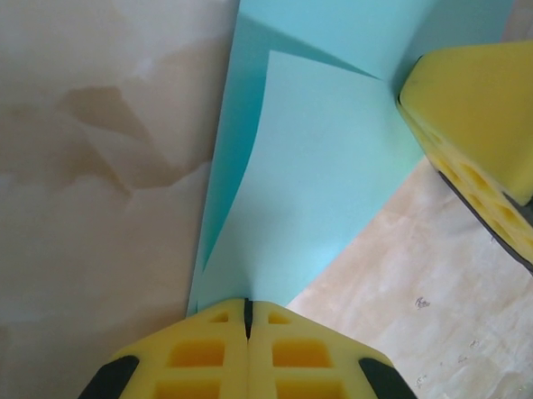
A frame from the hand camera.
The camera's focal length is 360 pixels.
**Current distance from fingertips to the paper at (324, 179)?
[A] 1.9 cm [B] 19.9 cm [C] 4.2 cm [D] 9.1 cm**
C

